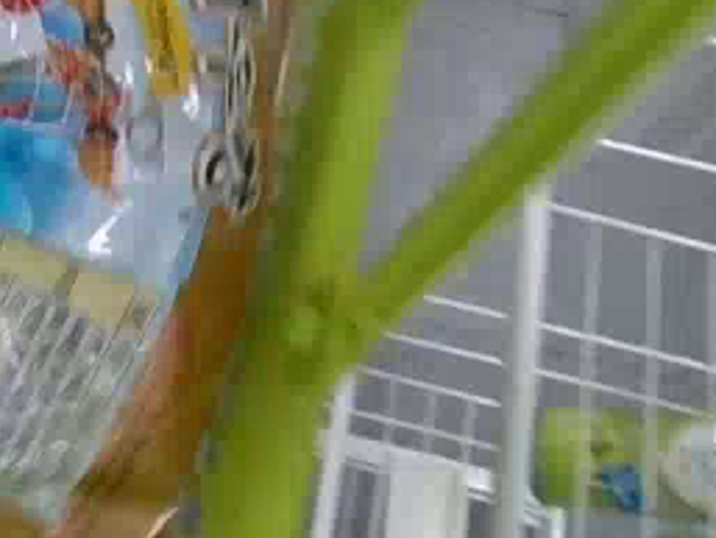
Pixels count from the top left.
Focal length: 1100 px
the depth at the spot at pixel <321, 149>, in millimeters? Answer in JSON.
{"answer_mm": 242}
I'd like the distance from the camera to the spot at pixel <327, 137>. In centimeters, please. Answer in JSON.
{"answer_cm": 24.1}
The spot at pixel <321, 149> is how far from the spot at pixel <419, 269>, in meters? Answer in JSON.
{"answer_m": 0.069}
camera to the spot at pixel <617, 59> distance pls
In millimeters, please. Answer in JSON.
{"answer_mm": 134}
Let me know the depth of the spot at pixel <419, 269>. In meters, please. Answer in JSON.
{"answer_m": 0.181}
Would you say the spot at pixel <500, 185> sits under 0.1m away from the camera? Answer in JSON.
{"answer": false}
